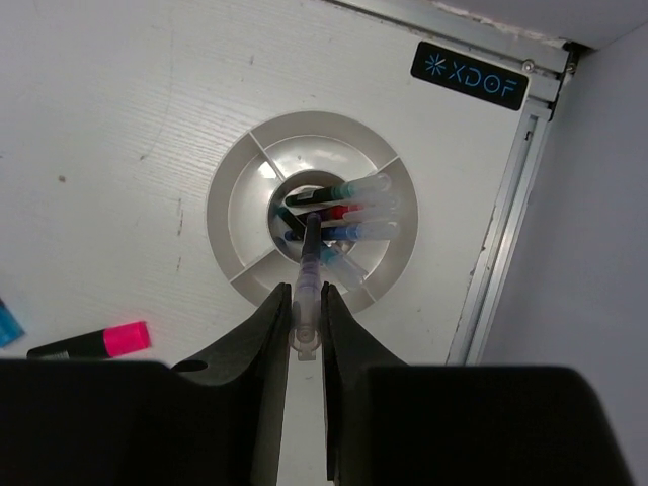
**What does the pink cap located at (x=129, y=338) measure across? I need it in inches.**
Something like 1.0 in.

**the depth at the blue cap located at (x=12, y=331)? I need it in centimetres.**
Looks like 34.9 cm.

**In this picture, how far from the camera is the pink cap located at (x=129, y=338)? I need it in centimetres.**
Roughly 34.8 cm from the viewpoint.

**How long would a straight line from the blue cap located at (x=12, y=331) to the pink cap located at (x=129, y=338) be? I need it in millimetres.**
About 105 mm, straight-line.

